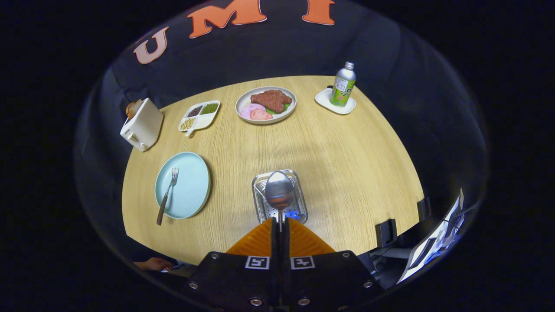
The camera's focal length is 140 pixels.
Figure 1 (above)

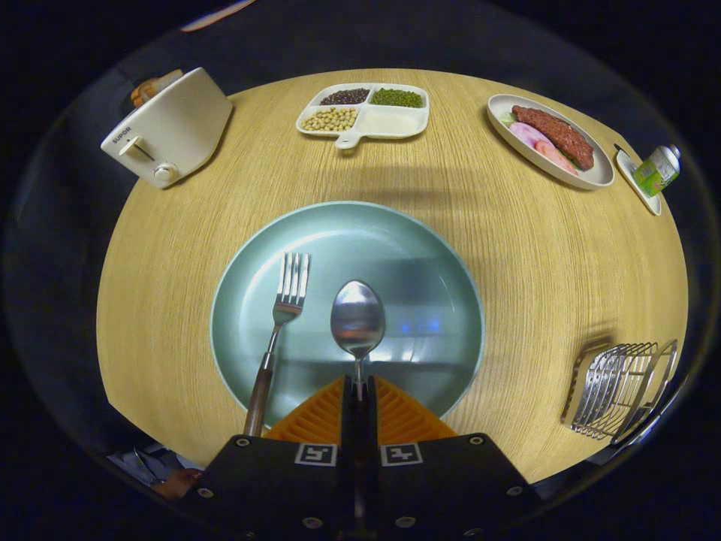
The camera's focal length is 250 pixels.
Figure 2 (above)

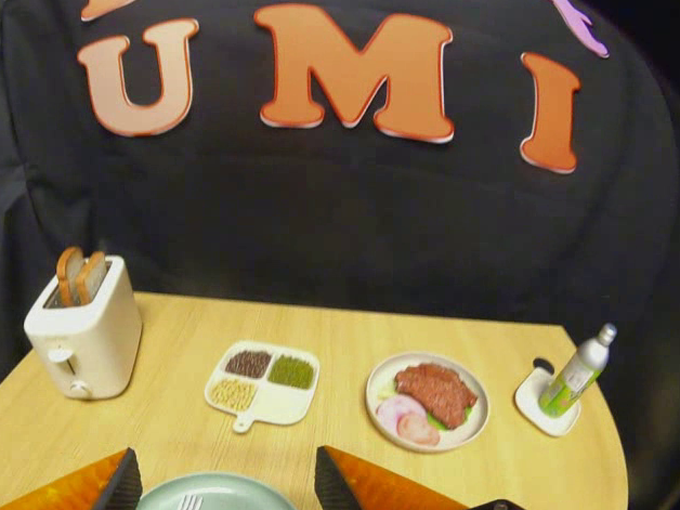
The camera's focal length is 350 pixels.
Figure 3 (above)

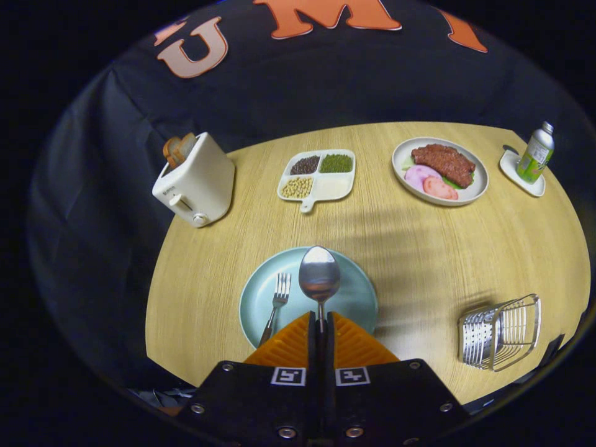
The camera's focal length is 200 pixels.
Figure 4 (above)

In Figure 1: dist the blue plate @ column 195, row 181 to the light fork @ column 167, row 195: 10.7 centimeters
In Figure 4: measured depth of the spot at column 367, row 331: 21.7 centimeters
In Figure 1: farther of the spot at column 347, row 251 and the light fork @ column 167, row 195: The light fork @ column 167, row 195
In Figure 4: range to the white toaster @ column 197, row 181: 38.6 centimeters
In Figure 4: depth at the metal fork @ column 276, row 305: 29.8 centimeters
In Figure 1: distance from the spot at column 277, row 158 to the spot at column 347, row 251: 30.3 centimeters
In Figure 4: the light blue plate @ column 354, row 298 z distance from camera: 26.4 centimeters
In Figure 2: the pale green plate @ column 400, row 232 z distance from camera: 19.0 centimeters
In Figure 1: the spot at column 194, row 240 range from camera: 25.7 centimeters
